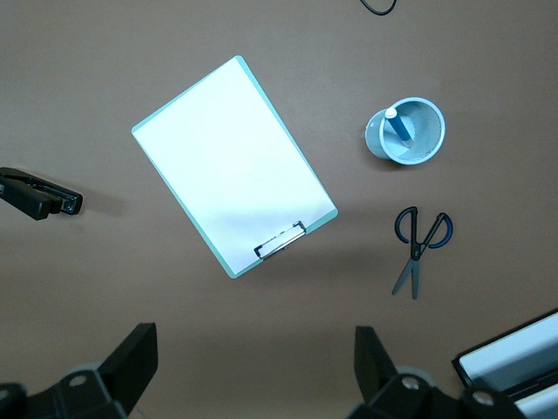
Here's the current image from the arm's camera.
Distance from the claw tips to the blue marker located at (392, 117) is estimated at 0.364 m.
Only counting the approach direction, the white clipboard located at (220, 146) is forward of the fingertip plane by 0.416 m.
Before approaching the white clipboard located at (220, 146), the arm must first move 0.087 m left and 0.120 m up.
